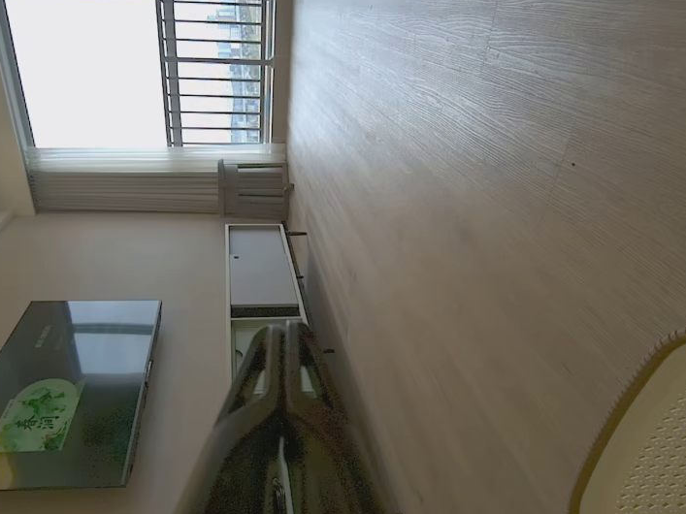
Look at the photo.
The distance between the lens and the low cabinet at pixel x=261, y=276 is 2.32 m.
From the camera, the television at pixel x=49, y=397 is more distant than the surface at x=537, y=43 by 1.15 m.
The surface at x=81, y=266 and the television at pixel x=49, y=397 sit about 1.38 m from each other.
Along the camera's viewing axis, the surface at x=81, y=266 is 3.08 m out.
Of the pair the surface at x=112, y=169 and the surface at x=58, y=426, the one farther out is the surface at x=112, y=169.
